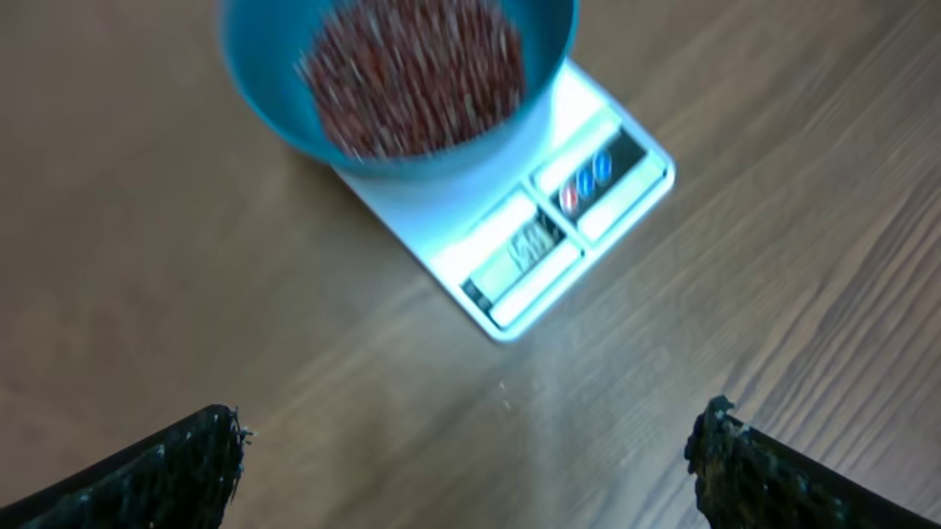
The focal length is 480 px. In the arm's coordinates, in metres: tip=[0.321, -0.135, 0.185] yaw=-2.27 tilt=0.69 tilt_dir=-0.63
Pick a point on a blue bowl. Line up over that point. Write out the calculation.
Blue bowl: pixel (269, 28)
Where the gripper would land: (489, 399)
Gap right in the picture: about -0.113 m
Gap up in the picture: about 0.191 m
Picture right, in the arm's axes = (cos(yaw), sin(yaw)) = (cos(-2.27), sin(-2.27)) = (-0.644, -0.765)
Picture up, in the arm's axes = (-sin(yaw), cos(yaw)) = (0.765, -0.644)
Move = gap right * picture right + gap up * picture up = -0.113 * (-0.644, -0.765) + 0.191 * (0.765, -0.644) = (0.219, -0.037) m
New position = tip + move = (0.321, -0.135) + (0.219, -0.037) = (0.540, -0.172) m
Distance to move = sqrt(0.219^2 + (-0.037)^2) = 0.222 m
Lined up before moving (within 0.02 m)? 0.222 >= 0.02, so no
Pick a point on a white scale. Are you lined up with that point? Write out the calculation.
White scale: pixel (507, 227)
Where the gripper would land: (489, 399)
Gap right in the picture: about 0.012 m
Gap up in the picture: about 0.099 m
Picture right, in the arm's axes = (cos(yaw), sin(yaw)) = (cos(-2.27), sin(-2.27)) = (-0.644, -0.765)
Picture up, in the arm's axes = (-sin(yaw), cos(yaw)) = (0.765, -0.644)
Move = gap right * picture right + gap up * picture up = 0.012 * (-0.644, -0.765) + 0.099 * (0.765, -0.644) = (0.068, -0.073) m
New position = tip + move = (0.321, -0.135) + (0.068, -0.073) = (0.389, -0.208) m
Distance to move = sqrt(0.068^2 + (-0.073)^2) = 0.100 m
Lined up (within 0.02 m)? 0.100 >= 0.02, so no
